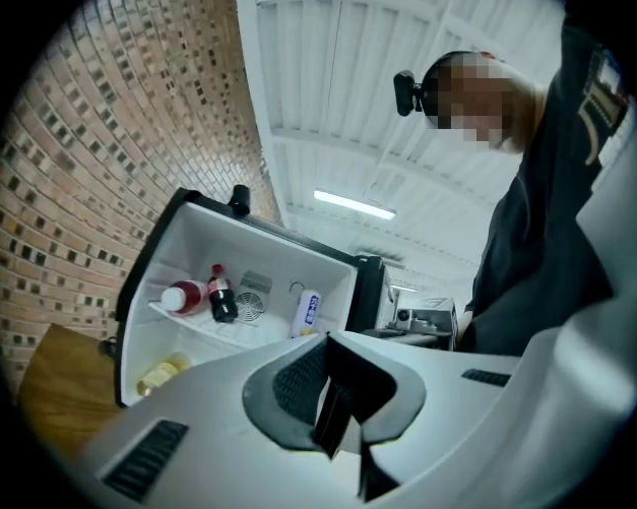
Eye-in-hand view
- Tell me the distance from the viewpoint to the dark cola bottle. (in meters) Reply in plain English.
- 0.34 m from the camera.
- Distance of the spot at (365, 181) from camera < 0.98 m?
- No.
- Give a pixel on the red bottle, and its distance along the optical axis in meters.
- (182, 296), 0.25 m
- Depth of the spot at (391, 204) from the viewer in meters? Reply in plain English.
- That's 2.45 m.
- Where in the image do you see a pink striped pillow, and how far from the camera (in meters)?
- No pink striped pillow in view, so I can't say.
